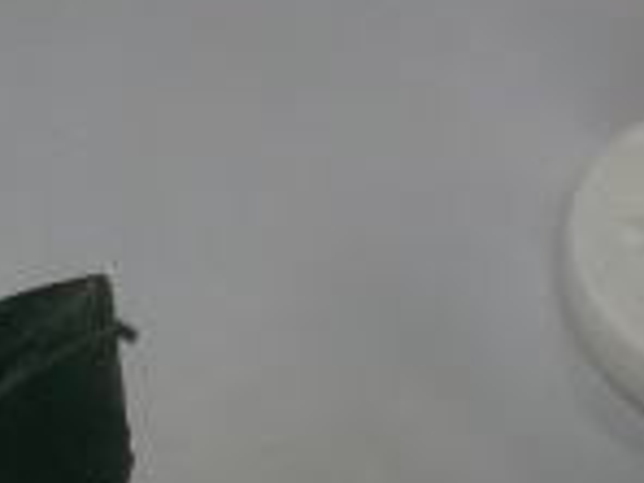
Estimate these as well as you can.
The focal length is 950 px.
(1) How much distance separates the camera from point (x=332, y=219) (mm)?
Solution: 316 millimeters
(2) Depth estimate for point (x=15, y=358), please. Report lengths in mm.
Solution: 76 millimeters
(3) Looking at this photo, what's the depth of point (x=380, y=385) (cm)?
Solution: 26.9 centimeters
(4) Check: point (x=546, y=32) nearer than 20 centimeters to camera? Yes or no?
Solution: no
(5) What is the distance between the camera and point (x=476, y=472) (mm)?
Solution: 246 millimeters
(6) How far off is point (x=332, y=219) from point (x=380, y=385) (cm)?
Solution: 6.8 centimeters
